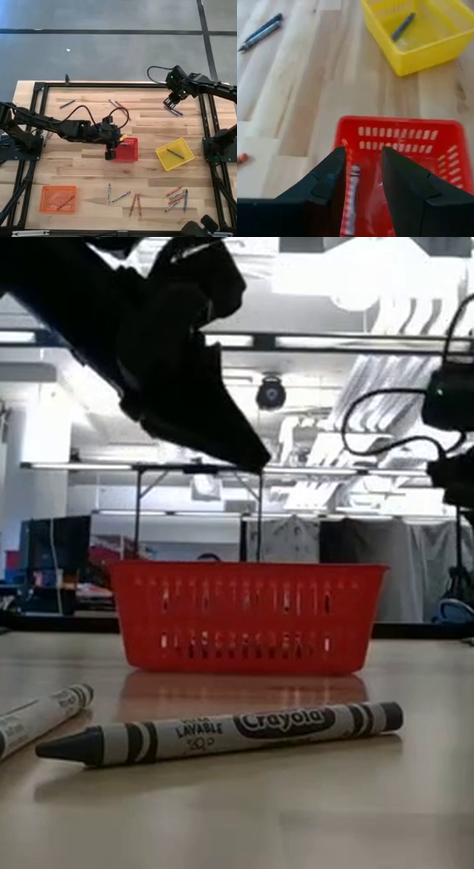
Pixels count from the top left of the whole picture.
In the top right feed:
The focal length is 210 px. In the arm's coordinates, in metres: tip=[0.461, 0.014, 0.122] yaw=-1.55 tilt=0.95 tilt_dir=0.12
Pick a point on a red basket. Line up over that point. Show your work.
Red basket: pixel (411, 141)
Where the gripper would land: (375, 208)
Error right in the image ≈ 0.041 m
Error up in the image ≈ 0.058 m
Image right, in the arm's axes = (cos(yaw), sin(yaw)) = (cos(-1.55), sin(-1.55)) = (0.021, -1.000)
Image up, in the arm's axes = (-sin(yaw), cos(yaw)) = (1.000, 0.021)
Move = error right × image right + error up × image up = 0.041 × (0.021, -1.000) + 0.058 × (1.000, 0.021) = (0.059, -0.040) m
New position = tip + move = (0.461, 0.014) + (0.059, -0.040) = (0.520, -0.026) m
Distance to move = √(0.059² + (-0.040)²) = 0.071 m
Lined up to begin with (within 0.02 m)? 0.071 ≥ 0.02, so no
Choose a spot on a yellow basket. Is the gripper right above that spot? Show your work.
Yellow basket: pixel (443, 46)
Where the gripper would land: (375, 208)
Error right in the image ≈ 0.098 m
Error up in the image ≈ 0.170 m
Image right, in the arm's axes = (cos(yaw), sin(yaw)) = (cos(-1.55), sin(-1.55)) = (0.021, -1.000)
Image up, in the arm's axes = (-sin(yaw), cos(yaw)) = (1.000, 0.021)
Move = error right × image right + error up × image up = 0.098 × (0.021, -1.000) + 0.170 × (1.000, 0.021) = (0.172, -0.094) m
New position = tip + move = (0.461, 0.014) + (0.172, -0.094) = (0.633, -0.080) m
Distance to move = √(0.172² + (-0.094)²) = 0.196 m
Lined up (within 0.02 m)? 0.196 ≥ 0.02, so no
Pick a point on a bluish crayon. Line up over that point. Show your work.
Bluish crayon: pixel (403, 26)
Where the gripper would land: (375, 208)
Error right in the image ≈ 0.064 m
Error up in the image ≈ 0.264 m
Image right, in the arm's axes = (cos(yaw), sin(yaw)) = (cos(-1.55), sin(-1.55)) = (0.021, -1.000)
Image up, in the arm's axes = (-sin(yaw), cos(yaw)) = (1.000, 0.021)
Move = error right × image right + error up × image up = 0.064 × (0.021, -1.000) + 0.264 × (1.000, 0.021) = (0.265, -0.058) m
New position = tip + move = (0.461, 0.014) + (0.265, -0.058) = (0.726, -0.044) m
Distance to move = √(0.265² + (-0.058)²) = 0.271 m
Lined up to begin with (within 0.02 m)? 0.271 ≥ 0.02, so no
